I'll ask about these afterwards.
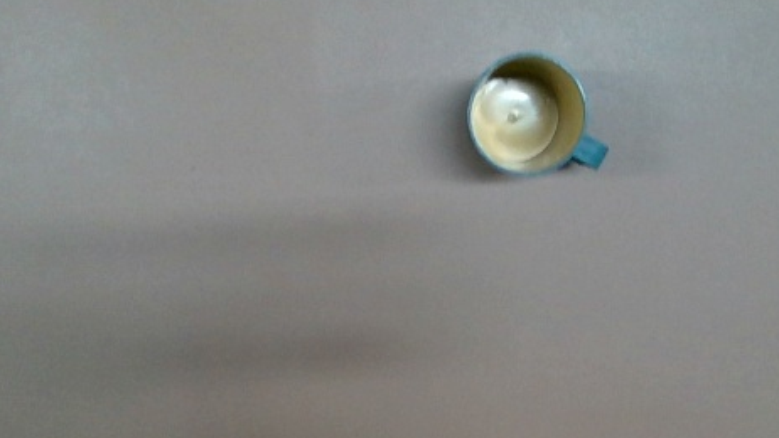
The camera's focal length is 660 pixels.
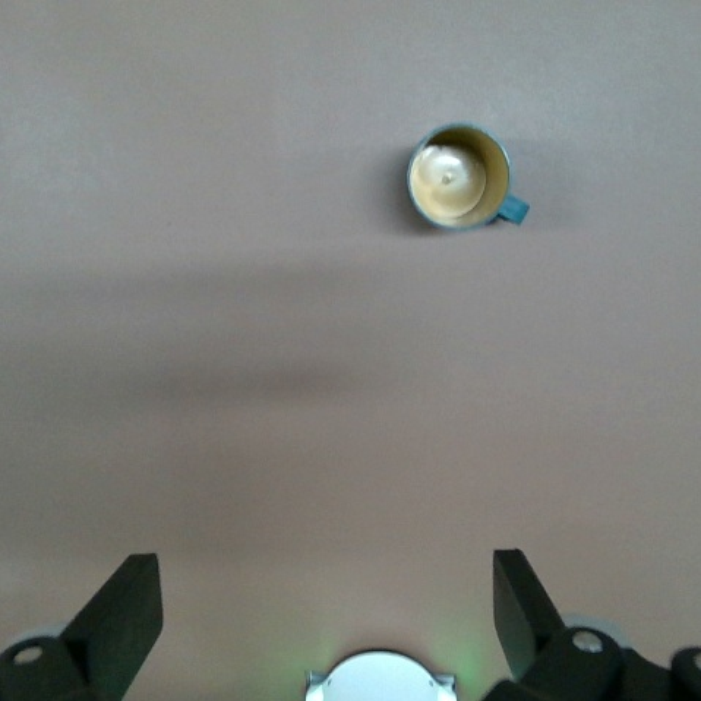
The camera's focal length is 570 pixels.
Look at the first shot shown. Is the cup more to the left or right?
right
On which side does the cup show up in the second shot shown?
right
